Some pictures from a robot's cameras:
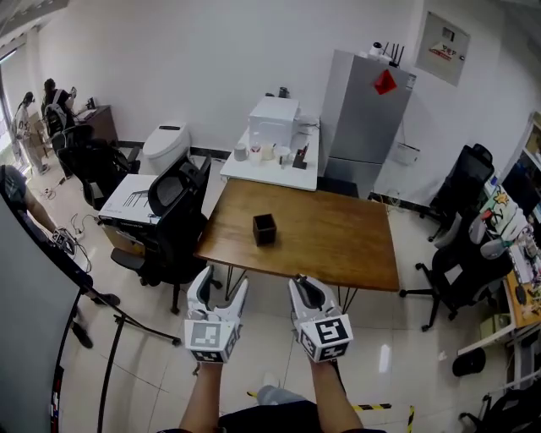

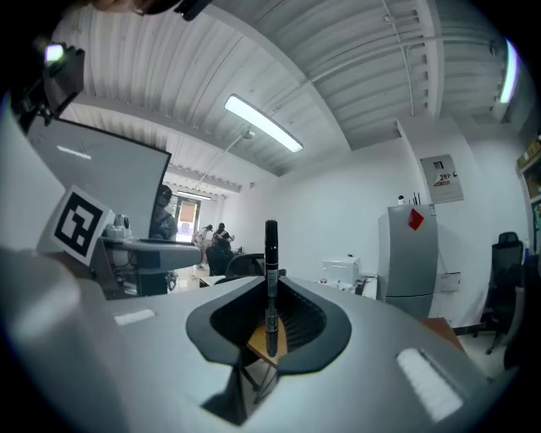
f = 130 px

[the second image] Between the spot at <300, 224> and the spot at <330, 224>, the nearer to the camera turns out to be the spot at <330, 224>.
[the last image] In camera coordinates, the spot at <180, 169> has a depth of 288cm.
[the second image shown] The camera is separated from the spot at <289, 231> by 241cm.
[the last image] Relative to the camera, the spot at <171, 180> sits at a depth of 355cm.
